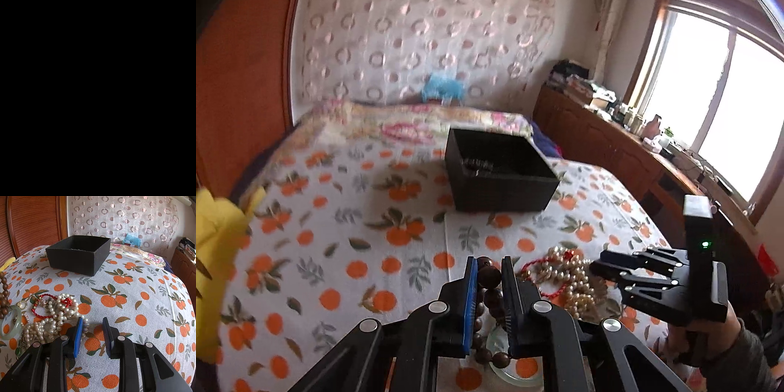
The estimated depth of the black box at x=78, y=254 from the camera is 0.16 meters.
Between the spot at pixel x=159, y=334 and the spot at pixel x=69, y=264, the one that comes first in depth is the spot at pixel x=159, y=334.
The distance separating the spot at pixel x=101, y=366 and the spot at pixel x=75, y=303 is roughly 0.10 meters.
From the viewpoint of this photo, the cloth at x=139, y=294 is 0.17 meters away.
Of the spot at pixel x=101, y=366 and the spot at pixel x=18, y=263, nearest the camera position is the spot at pixel x=101, y=366.
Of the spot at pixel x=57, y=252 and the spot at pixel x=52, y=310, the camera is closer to the spot at pixel x=52, y=310.
